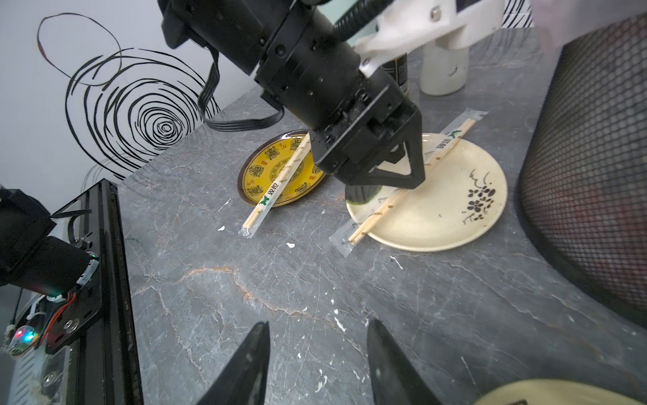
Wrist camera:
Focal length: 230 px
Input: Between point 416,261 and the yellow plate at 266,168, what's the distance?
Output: Roughly 26 cm.
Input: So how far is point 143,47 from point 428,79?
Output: Roughly 60 cm.
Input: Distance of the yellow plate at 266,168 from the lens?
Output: Roughly 36 cm.
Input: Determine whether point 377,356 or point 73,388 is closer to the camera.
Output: Point 377,356.
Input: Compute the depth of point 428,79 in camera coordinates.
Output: Roughly 34 cm.
